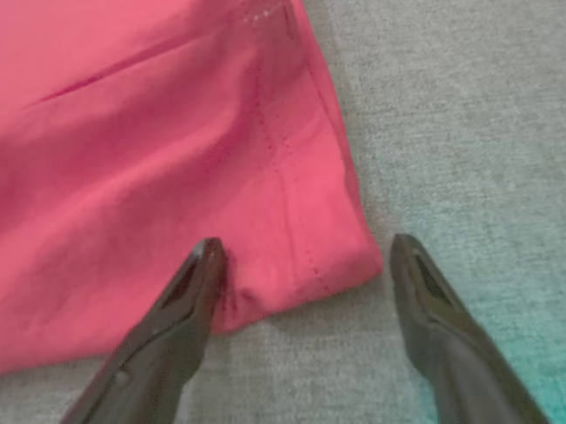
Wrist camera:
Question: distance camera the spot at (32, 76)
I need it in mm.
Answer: 158 millimeters

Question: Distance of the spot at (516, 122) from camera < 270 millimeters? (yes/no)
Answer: yes

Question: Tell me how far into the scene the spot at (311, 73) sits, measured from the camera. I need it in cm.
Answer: 12.2 centimeters

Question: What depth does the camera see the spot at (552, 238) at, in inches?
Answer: 3.7 inches

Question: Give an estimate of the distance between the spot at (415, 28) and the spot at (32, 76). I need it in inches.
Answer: 5.4 inches

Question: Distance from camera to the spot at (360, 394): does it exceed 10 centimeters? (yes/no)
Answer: no

